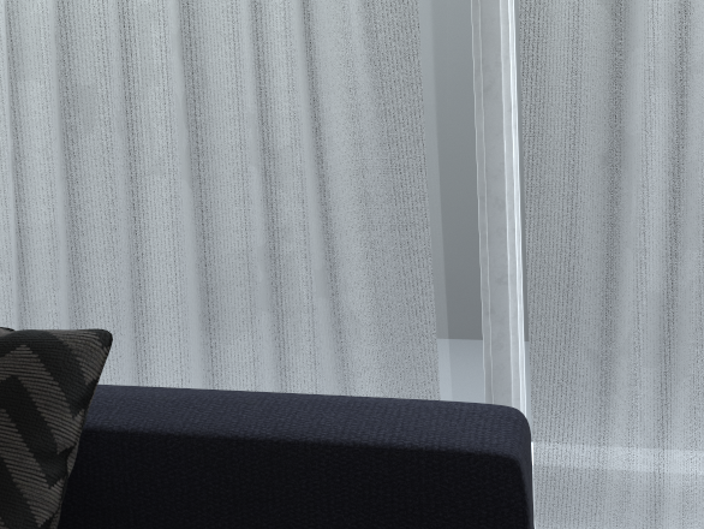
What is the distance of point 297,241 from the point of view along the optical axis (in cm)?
213

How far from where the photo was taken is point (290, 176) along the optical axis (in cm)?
210

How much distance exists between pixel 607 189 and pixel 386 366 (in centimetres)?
57

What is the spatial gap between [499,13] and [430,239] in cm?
45

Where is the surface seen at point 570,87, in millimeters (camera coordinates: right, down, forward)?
(391, -319, 1922)

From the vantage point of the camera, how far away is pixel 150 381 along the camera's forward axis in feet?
7.34

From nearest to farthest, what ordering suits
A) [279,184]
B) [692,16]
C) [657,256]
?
[692,16] → [657,256] → [279,184]

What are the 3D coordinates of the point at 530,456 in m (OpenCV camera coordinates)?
(0.24, 0.26, 1.54)

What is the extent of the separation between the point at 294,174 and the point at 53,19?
0.58 metres

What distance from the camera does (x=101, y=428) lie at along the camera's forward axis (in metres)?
1.56

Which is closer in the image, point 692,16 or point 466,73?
point 692,16

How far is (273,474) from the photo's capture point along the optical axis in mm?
1519

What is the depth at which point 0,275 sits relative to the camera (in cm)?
227

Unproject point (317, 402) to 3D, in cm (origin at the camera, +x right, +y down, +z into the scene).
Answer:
(-5, 20, 160)

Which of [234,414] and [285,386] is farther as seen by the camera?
[285,386]

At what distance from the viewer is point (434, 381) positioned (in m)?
2.14

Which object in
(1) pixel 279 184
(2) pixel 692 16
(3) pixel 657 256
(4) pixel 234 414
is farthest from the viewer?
(1) pixel 279 184

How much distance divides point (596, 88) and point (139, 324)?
3.35 ft

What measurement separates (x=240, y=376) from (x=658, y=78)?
100 cm

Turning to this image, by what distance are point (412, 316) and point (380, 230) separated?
178 millimetres

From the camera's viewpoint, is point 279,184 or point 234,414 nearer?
point 234,414

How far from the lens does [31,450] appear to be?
1.45m

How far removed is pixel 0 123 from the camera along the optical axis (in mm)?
2189
